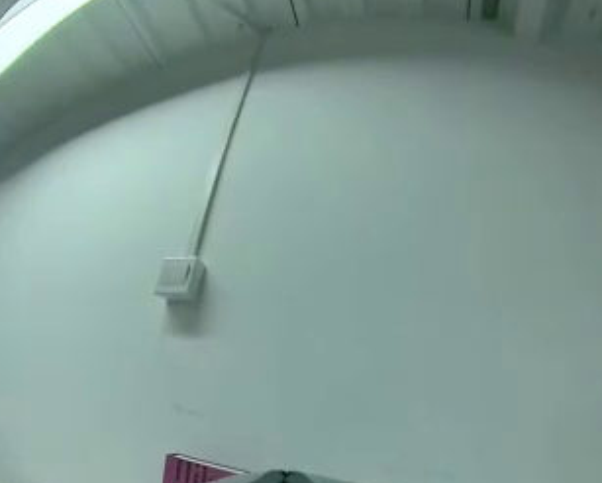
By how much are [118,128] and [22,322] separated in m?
0.84

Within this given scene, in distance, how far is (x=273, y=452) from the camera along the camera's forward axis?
39.1 cm

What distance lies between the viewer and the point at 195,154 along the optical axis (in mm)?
863

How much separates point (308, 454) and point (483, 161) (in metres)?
0.70

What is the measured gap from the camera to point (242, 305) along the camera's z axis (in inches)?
21.84

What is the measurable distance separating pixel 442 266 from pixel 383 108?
0.48 metres

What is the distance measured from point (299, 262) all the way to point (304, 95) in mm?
573

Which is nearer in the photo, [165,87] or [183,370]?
[183,370]

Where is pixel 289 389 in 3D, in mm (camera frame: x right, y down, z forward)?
(-18, 243, 447)

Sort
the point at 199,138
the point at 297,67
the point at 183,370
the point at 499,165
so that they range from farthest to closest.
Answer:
the point at 297,67 > the point at 199,138 > the point at 499,165 > the point at 183,370

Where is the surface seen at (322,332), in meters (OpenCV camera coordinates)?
(0.038, 0.155, 0.492)

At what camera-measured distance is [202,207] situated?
2.375ft

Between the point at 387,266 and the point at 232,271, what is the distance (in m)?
0.31

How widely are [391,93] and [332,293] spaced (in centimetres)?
62.1

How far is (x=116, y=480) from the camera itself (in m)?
0.40

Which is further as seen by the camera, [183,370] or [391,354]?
[183,370]

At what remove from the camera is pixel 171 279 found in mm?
572

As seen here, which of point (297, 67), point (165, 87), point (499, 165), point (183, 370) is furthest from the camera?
point (165, 87)

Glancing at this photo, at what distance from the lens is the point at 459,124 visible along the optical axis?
71.0 cm

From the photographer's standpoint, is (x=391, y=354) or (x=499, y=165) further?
(x=499, y=165)

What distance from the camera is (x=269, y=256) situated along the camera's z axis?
60.3cm

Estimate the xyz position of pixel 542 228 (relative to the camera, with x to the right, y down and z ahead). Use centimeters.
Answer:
(47.6, -5.3, 51.9)

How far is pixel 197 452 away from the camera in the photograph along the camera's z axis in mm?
410
